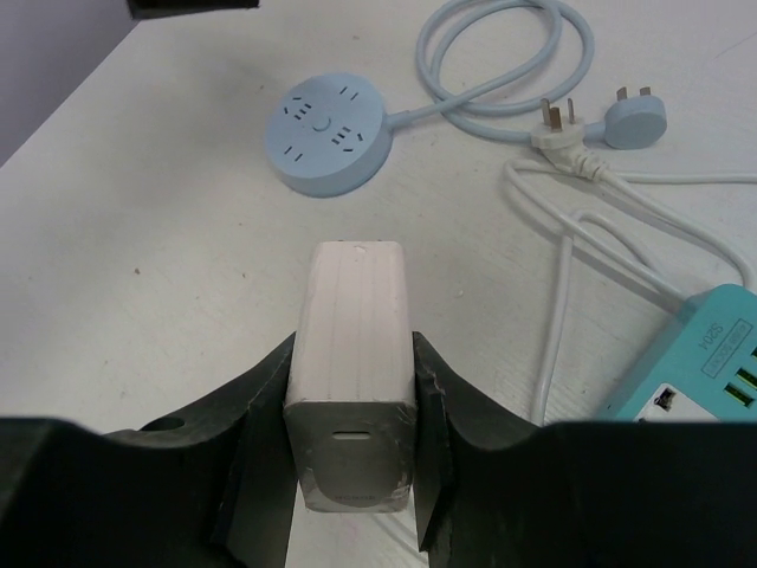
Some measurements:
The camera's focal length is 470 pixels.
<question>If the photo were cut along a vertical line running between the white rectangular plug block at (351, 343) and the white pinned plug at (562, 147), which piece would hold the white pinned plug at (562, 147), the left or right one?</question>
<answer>right</answer>
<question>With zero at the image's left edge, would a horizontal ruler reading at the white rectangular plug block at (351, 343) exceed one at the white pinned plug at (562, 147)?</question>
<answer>no</answer>
